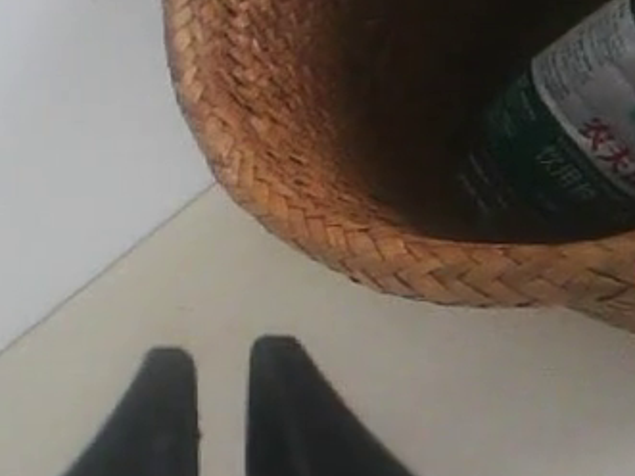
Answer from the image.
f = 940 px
For the basket @ (263, 87) and pixel (363, 256), which is farther from the camera?
=> the basket @ (263, 87)
Would you say pixel (2, 167) sits under 90 cm away from the camera? True or false?
=> true
Range to pixel (421, 47)?
=> 46.2 cm
In the actual world, the basket @ (263, 87) is how far from pixel (116, 198)?
=> 23.5 cm
How far is pixel (352, 294) from where the picture was taken?
=> 53.1 cm
